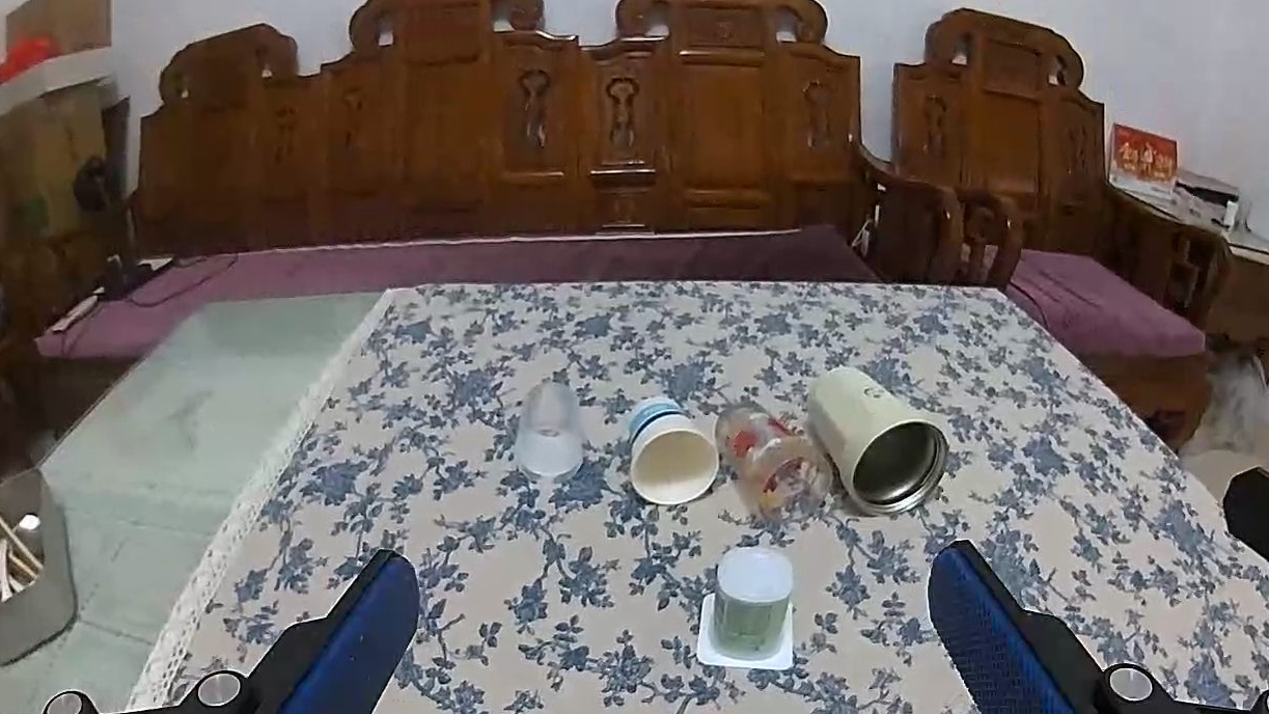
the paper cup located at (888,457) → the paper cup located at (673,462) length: 18.9 centimetres
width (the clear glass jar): 6.4 centimetres
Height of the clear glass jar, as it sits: 6.2 centimetres
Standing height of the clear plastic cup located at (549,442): 5.1 centimetres
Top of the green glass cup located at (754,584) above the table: 6.1 centimetres
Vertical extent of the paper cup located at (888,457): 8.7 centimetres
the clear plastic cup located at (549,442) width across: 5.6 centimetres
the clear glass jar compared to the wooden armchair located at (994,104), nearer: the clear glass jar
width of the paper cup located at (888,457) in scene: 7.7 centimetres
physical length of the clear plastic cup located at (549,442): 8.7 centimetres
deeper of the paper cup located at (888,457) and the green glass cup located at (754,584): the paper cup
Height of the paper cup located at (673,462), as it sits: 6.5 centimetres
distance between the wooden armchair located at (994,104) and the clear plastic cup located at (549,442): 157.7 centimetres
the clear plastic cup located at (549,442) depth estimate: 53.7 centimetres
